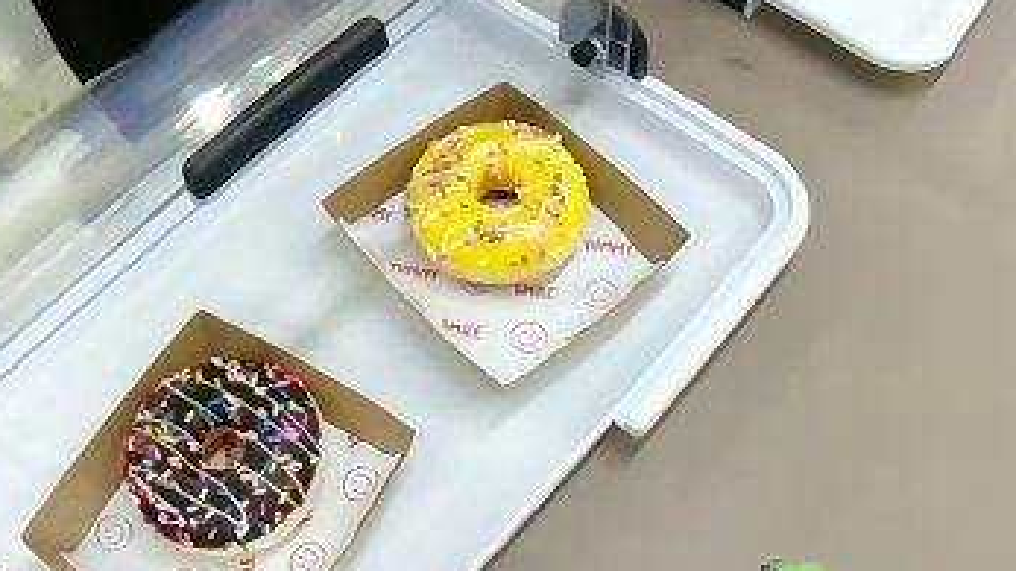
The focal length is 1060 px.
Does a push to the right in the image carry the yellow donut near column 499, row 191 toward or away from the sprinkled chocolate donut near column 226, row 434?
A) away from
B) toward
A
If the picture were rotated 270 degrees clockwise, would the yellow donut near column 499, row 191 appear above or below the sprinkled chocolate donut near column 226, row 434?
A) below
B) above
B
